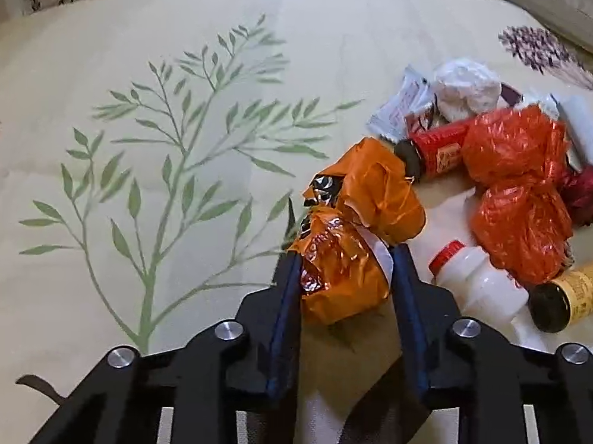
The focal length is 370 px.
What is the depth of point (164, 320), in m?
0.12
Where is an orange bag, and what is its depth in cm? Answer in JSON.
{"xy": [514, 151], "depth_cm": 14.5}
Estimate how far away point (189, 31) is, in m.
0.28
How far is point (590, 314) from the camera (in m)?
0.14
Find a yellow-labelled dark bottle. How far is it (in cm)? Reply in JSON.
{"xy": [567, 298], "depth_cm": 12.1}
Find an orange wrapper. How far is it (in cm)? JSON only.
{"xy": [343, 279], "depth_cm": 11.1}
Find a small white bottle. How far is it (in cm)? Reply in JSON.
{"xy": [485, 292], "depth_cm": 12.2}
